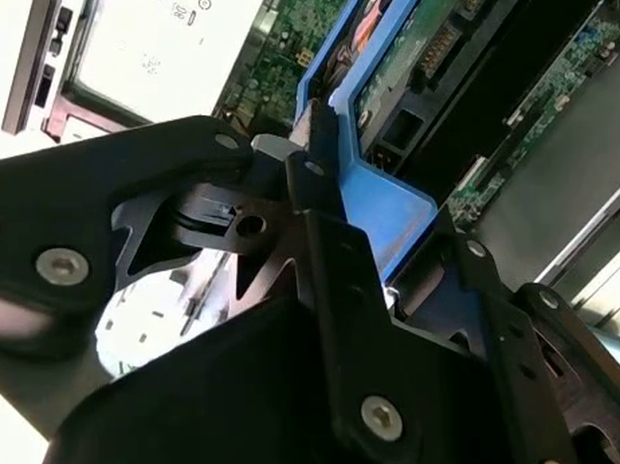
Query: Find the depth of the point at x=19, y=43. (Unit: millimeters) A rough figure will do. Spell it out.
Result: Two hundred seventy-three millimetres.
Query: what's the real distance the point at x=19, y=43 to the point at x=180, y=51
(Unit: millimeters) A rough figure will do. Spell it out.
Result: Eighty-one millimetres.
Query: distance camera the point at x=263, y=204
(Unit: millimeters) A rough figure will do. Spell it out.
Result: One hundred six millimetres.
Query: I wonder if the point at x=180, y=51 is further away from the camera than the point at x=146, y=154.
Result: Yes.
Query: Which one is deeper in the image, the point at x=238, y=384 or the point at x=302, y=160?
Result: The point at x=302, y=160.
